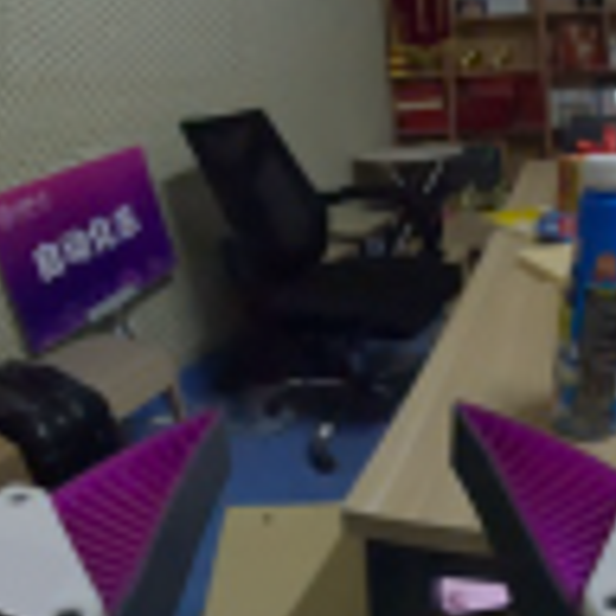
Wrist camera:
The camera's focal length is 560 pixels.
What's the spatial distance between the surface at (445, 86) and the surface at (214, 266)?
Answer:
2.13 metres
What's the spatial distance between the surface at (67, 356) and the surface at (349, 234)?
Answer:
1.20 metres
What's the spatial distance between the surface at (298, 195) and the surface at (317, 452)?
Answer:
0.84 metres
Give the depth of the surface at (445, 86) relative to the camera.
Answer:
3.30 metres
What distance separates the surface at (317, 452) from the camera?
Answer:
1.66 metres
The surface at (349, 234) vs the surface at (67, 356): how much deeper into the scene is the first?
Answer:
0.78 metres
